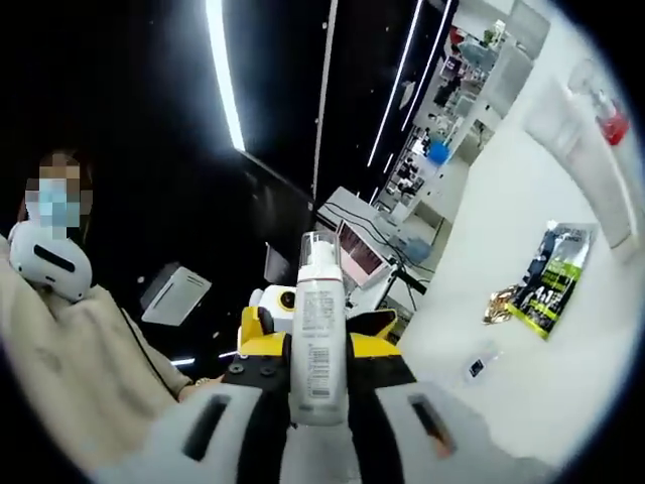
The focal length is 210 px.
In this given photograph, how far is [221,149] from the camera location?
6.275 ft

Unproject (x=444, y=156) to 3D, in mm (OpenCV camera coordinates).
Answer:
(1668, -1136, 2332)

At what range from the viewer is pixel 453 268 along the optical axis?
52.1cm

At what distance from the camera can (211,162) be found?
75.34 inches

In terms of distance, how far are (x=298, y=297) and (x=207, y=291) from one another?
3.276m

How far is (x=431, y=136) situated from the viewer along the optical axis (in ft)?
14.104

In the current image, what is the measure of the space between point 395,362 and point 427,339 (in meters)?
0.428

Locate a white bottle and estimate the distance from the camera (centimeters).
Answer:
(316,338), 9.7 centimeters

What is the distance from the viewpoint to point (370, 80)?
3.048 meters

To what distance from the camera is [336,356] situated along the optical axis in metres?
0.091

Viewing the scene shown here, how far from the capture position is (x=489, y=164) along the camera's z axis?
0.621 m

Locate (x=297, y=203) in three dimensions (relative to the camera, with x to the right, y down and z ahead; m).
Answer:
(-0.067, -0.113, 0.616)

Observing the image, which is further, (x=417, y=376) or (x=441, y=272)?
(x=441, y=272)

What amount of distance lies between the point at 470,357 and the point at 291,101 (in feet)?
9.492

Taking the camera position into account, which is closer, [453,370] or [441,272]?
[453,370]

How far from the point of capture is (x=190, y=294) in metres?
2.497

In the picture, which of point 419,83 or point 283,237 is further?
point 419,83

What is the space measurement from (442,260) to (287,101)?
8.388ft
